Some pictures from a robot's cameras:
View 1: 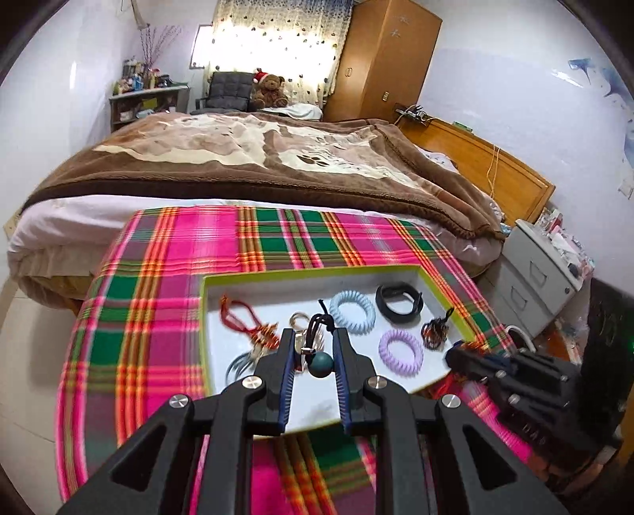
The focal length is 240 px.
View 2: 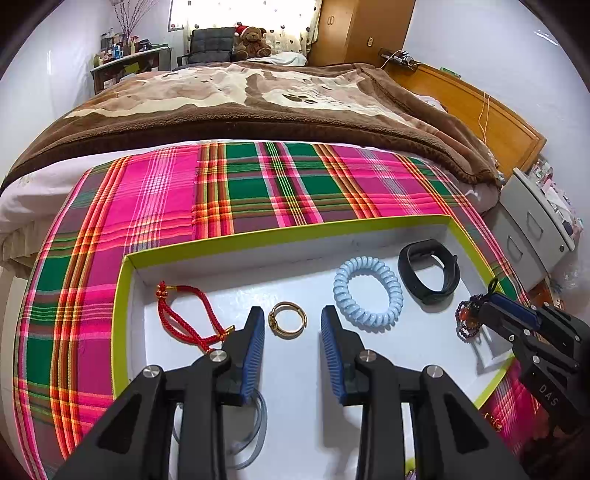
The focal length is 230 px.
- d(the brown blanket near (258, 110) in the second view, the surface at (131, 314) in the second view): 16.0 inches.
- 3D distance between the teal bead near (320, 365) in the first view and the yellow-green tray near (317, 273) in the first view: 6.3 inches.
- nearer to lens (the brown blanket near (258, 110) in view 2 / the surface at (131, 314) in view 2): The surface at (131, 314) in view 2.
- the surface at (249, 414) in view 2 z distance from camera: 3.8 inches.
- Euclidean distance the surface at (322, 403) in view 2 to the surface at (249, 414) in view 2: 1.6 inches.
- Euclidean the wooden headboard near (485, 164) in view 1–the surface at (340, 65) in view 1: 70.2 inches.
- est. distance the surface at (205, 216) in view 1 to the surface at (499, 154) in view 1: 62.1 inches.
